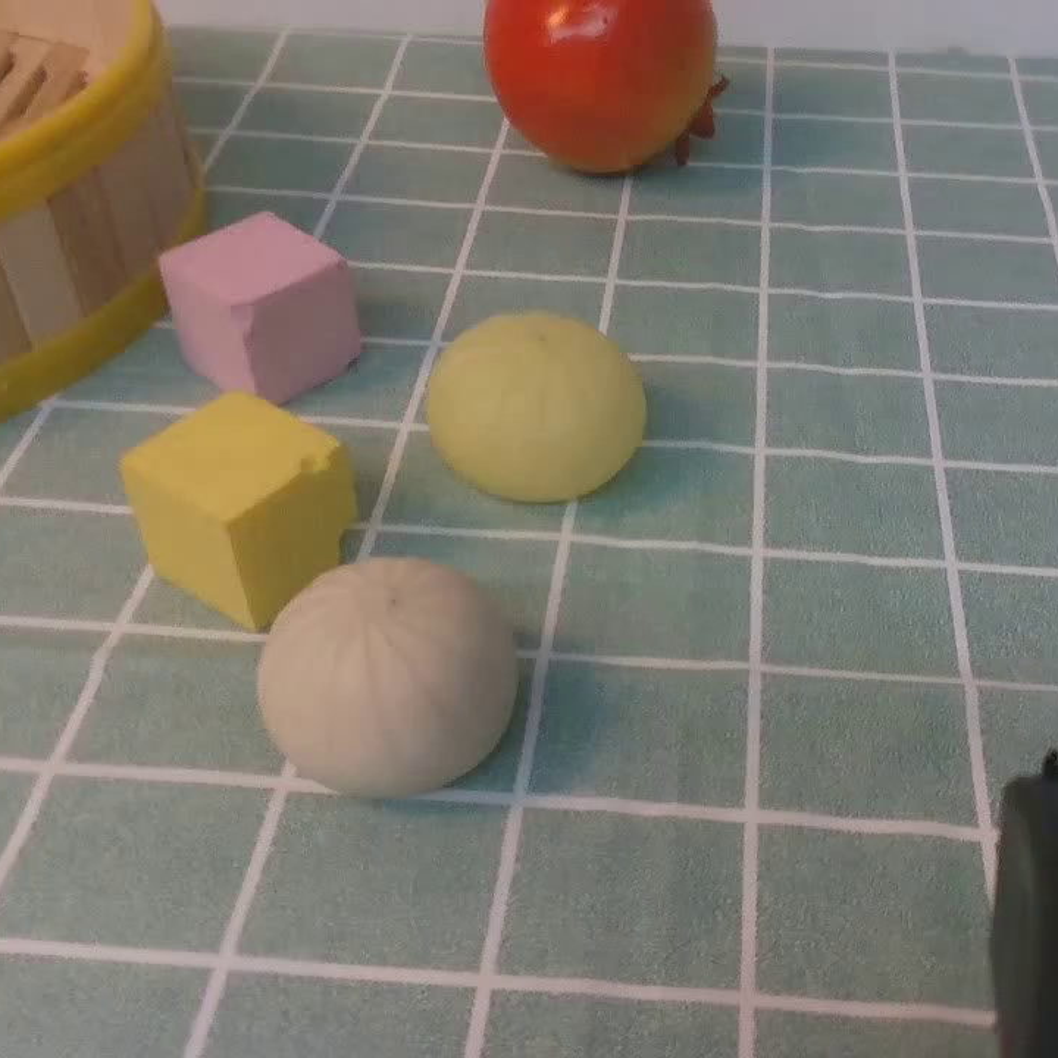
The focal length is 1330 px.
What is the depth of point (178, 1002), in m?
0.248
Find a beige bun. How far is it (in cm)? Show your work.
Pixel: (390, 697)
Edges: (257, 677), (519, 677)
Size in pixels = 519 - 257 = 262 px
Real size ≈ 5.2 cm
Distance from the camera = focal length × real size / size in pixels = 1330 × 5.2 / 262 = 26.4 cm
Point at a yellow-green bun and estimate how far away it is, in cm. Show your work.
Pixel: (535, 407)
Edges: (426, 407), (647, 407)
Size in pixels = 647 - 426 = 221 px
Real size ≈ 5.6 cm
Distance from the camera = focal length × real size / size in pixels = 1330 × 5.6 / 221 = 33.7 cm
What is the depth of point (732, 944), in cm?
25.6
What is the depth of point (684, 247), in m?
0.440
